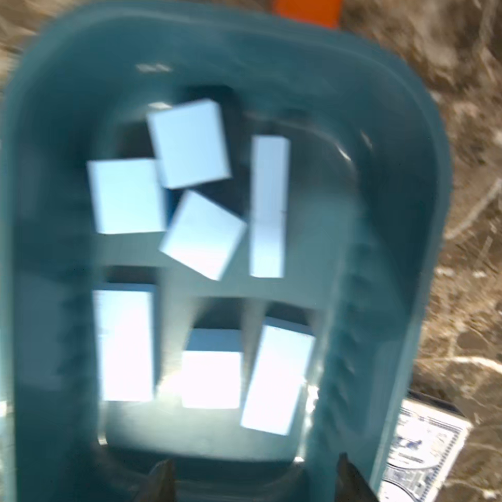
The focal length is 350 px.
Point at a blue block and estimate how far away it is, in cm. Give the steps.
Pixel: (184, 127)
Opposite edges: (155, 151), (224, 136)
Span in the image = √((224 − 155)² + (151 − 136)²) = 71 px
Actual span ≈ 3.1 cm
Distance from the camera = focal length × actual span / span in the image = 350 × 3.1 / 71 = 15.3 cm
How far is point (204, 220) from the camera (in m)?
0.161
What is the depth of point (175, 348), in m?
0.206
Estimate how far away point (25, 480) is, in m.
0.156
